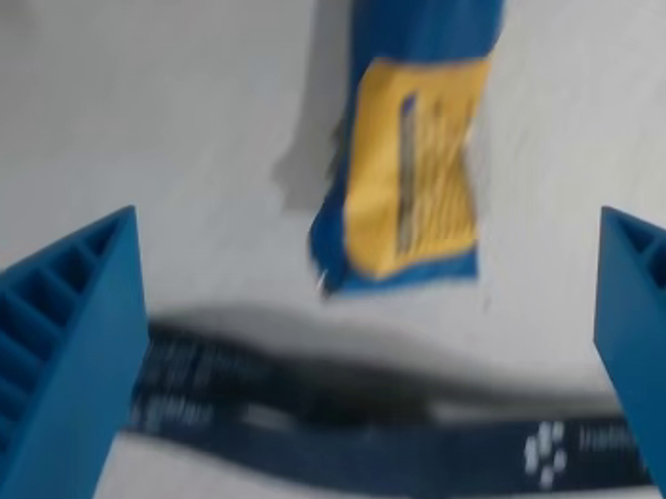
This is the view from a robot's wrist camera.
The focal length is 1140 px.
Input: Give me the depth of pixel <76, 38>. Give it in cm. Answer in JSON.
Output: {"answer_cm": 26.5}
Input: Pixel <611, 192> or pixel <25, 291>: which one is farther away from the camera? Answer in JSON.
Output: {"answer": "pixel <611, 192>"}
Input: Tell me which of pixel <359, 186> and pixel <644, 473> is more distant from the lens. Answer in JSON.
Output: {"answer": "pixel <644, 473>"}
